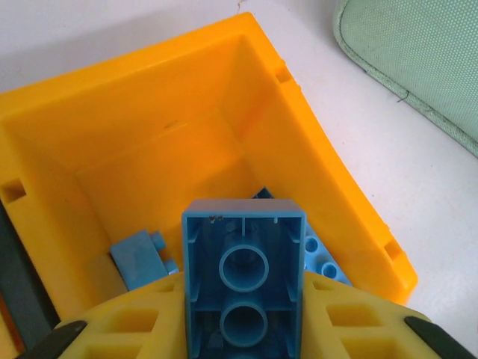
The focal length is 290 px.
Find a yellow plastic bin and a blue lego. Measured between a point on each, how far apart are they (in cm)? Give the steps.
Yellow plastic bin: at (112, 143), depth: about 16.1 cm
Blue lego: at (243, 244), depth: about 7.7 cm
Offset in the image plane: about 8.0 cm
Depth offset = 16.1 - 7.7 = 8.4 cm
Straight-line distance = sqrt(offset in the image plane^2 + depth offset^2) = sqrt(8.0^2 + 8.4^2) = 11.6 cm
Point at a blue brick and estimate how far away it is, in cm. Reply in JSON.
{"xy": [135, 254], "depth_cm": 14.2}
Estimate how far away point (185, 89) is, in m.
0.147
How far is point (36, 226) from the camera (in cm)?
9.6
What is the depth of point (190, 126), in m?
0.192
